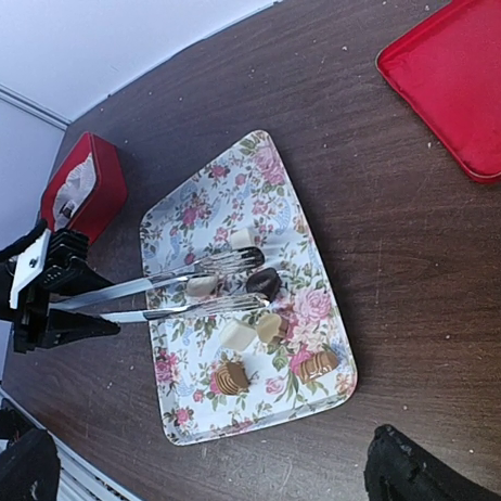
How far do I shift left or right to line up with the floral tray at 242,190 (centimetres)? A rough figure will do. Digits only. Positive means right.
4
How far past the fingertips, in the pointing direction, is the floral tray at 242,190 (centimetres)? A rough figure will do. Digits only.
33
